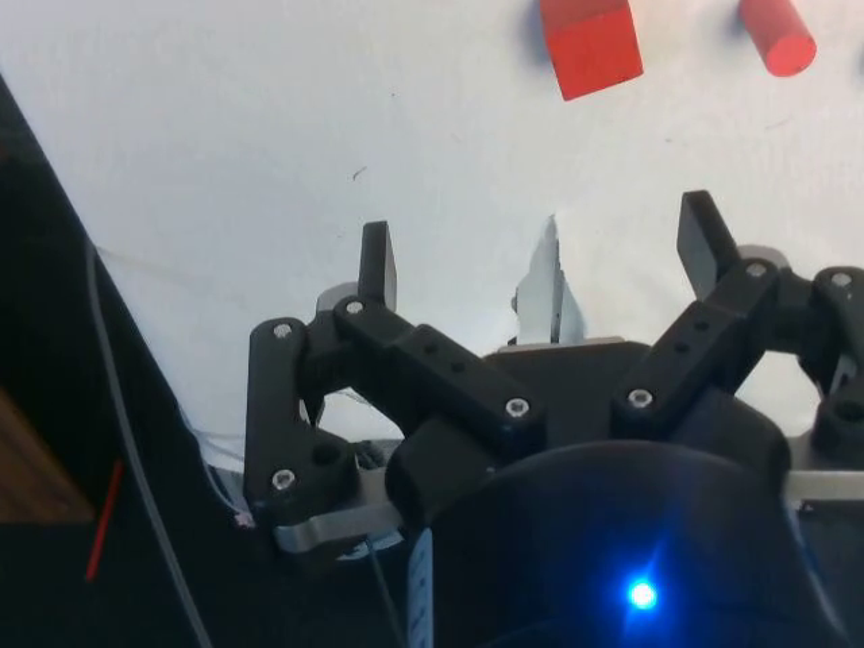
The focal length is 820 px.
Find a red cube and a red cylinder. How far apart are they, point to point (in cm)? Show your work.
Red cube: at (591, 43), depth: about 47.5 cm
Red cylinder: at (780, 37), depth: about 46.2 cm
Difference across the image: about 10.3 cm
Depth difference = 47.5 - 46.2 = 1.3 cm
Distance = sqrt(difference across the image^2 + depth difference^2) = sqrt(10.3^2 + 1.3^2) = 10.4 cm
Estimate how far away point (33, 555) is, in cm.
107.7
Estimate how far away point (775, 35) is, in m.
0.467
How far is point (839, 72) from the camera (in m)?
0.543
